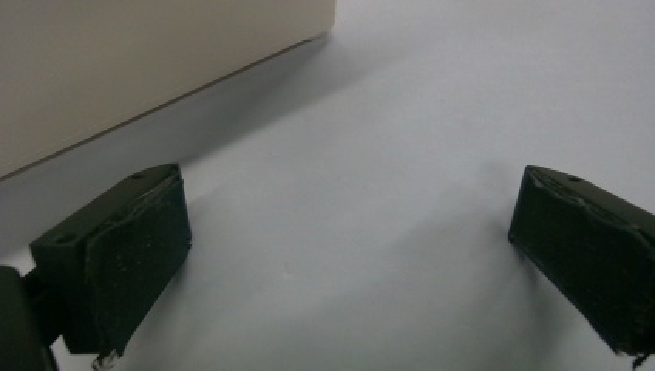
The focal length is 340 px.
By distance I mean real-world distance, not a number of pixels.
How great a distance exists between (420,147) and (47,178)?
11.5 centimetres

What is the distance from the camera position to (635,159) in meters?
0.110

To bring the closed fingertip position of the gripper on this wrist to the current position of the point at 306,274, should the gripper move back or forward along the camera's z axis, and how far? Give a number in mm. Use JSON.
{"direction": "back", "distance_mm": 23}

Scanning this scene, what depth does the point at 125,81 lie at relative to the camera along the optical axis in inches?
3.77

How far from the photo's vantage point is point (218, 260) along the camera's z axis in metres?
0.092

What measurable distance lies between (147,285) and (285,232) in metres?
0.037

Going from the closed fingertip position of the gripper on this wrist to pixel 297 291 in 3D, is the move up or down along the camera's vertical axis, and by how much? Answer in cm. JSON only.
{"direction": "down", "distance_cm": 2.1}

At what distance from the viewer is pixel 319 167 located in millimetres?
104

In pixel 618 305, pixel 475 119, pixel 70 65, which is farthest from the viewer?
pixel 475 119

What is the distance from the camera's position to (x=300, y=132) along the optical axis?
4.31 inches

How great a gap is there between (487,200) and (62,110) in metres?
0.125

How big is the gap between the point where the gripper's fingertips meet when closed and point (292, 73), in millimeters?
53

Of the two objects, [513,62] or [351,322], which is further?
[513,62]

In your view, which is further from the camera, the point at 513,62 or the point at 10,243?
the point at 513,62

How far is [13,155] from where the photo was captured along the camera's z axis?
0.094 metres

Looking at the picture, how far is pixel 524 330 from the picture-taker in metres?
0.087

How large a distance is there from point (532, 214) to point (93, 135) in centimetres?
12.6

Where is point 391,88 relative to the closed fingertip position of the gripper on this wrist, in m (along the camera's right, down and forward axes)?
(0.013, -0.042, 0.005)

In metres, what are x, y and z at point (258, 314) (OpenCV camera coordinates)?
(-0.018, 0.033, 0.086)

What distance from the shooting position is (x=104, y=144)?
105 millimetres

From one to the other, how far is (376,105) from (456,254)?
55mm

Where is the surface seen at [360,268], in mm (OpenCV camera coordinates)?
(9, 23, 92)

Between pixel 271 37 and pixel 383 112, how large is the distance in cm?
4.5

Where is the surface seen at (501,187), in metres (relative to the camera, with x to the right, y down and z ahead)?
(0.054, 0.001, 0.104)

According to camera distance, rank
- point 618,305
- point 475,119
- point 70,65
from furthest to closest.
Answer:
point 475,119
point 70,65
point 618,305

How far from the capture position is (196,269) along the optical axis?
9.0 centimetres

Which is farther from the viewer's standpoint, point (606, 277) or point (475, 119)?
point (475, 119)
